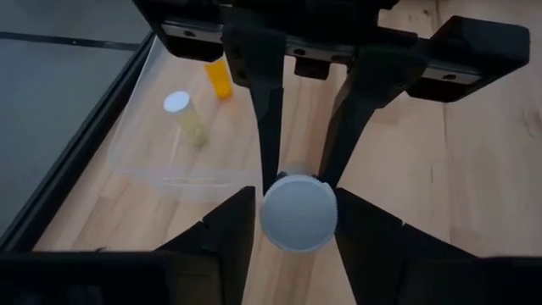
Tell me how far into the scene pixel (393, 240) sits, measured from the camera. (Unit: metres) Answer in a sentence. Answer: Pixel (393, 240) has a depth from the camera of 0.065 m.
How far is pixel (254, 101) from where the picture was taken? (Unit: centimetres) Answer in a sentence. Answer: The range from the camera to pixel (254, 101) is 11.7 cm.
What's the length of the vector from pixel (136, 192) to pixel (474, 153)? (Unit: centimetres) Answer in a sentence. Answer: The distance separating pixel (136, 192) and pixel (474, 153) is roughly 34.2 cm.
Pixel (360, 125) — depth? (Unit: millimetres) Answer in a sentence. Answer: Pixel (360, 125) sits 120 mm from the camera.
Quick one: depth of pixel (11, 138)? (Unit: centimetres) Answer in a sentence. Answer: The depth of pixel (11, 138) is 154.4 cm.
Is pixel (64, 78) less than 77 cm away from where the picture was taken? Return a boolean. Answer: false
